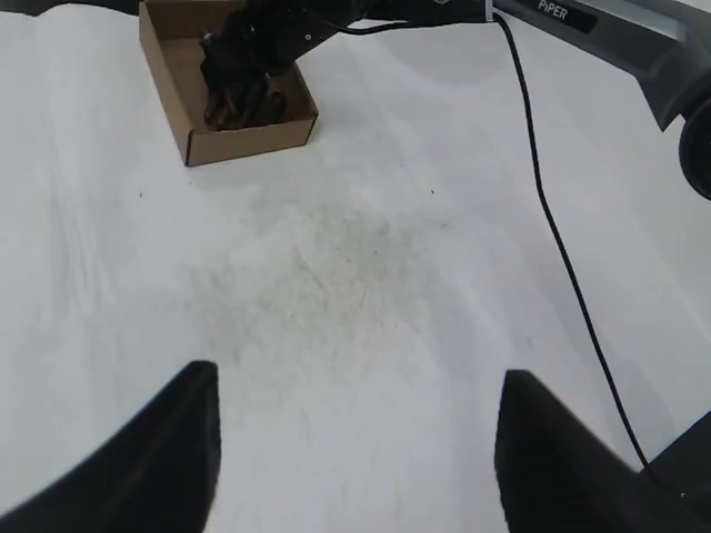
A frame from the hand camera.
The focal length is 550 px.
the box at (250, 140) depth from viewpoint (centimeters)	49.2
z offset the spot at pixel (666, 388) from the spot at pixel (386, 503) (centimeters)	12.5
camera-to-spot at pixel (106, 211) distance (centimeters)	44.7
